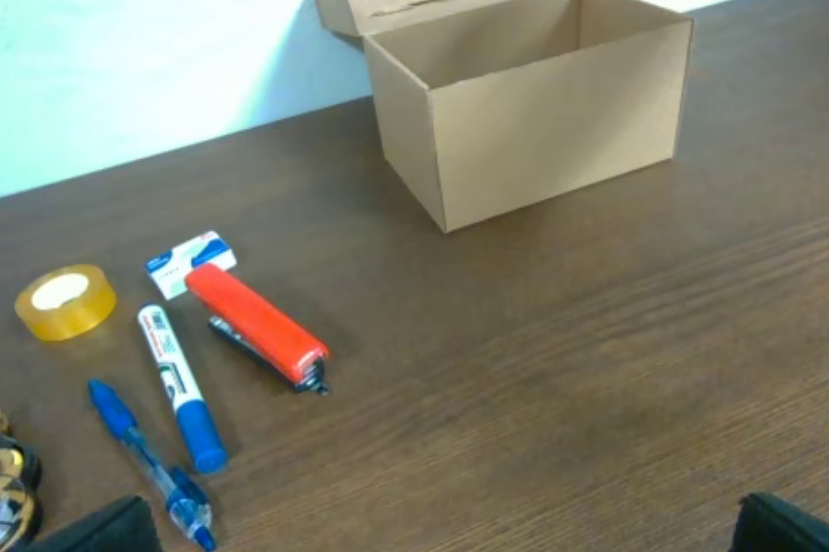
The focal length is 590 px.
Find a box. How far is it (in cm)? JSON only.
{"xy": [531, 75], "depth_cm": 36.4}
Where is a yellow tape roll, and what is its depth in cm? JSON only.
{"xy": [64, 303], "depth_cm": 36.7}
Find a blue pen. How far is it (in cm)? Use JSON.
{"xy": [186, 503], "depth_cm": 26.2}
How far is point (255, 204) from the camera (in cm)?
47.0
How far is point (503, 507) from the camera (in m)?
0.255
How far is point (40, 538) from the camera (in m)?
0.269
